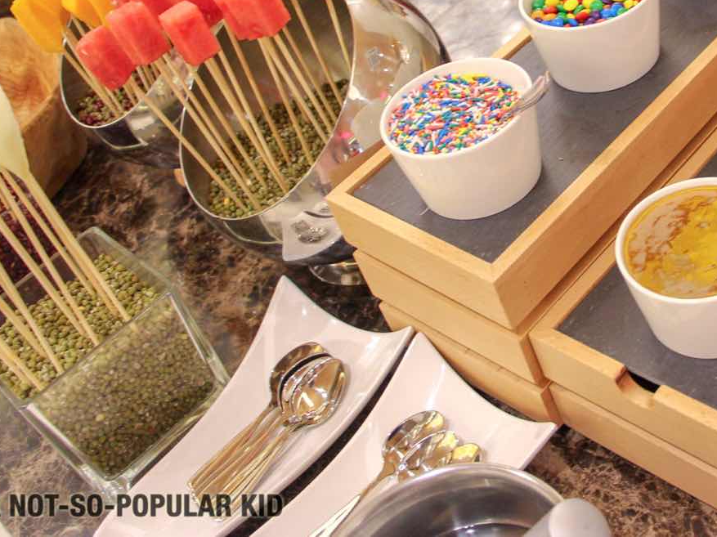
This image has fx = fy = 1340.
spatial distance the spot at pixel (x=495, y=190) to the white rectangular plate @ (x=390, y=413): 175 millimeters
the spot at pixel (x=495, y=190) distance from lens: 802 millimeters
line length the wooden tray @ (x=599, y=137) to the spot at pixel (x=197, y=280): 376 millimeters
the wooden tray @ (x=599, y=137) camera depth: 847 millimeters
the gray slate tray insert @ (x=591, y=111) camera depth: 869 millimeters
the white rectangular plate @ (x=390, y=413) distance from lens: 865 millimeters
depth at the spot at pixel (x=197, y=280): 1038 millimeters
